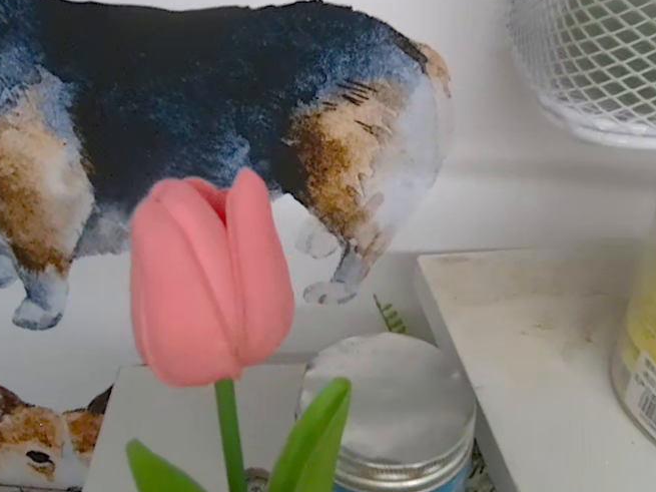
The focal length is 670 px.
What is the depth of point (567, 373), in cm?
26.6
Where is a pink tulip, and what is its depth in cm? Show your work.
Position in the image: (212, 301)
Edge pixels: (131, 289), (287, 268)
Span in pixels = √((287 − 131)² + (289 − 268)²) = 157 px
True span ≈ 3.4 cm
Distance from the camera = focal length × true span ÷ span in pixels = 670 × 3.4 ÷ 157 = 14.5 cm
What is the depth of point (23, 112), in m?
0.367
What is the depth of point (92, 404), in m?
0.468
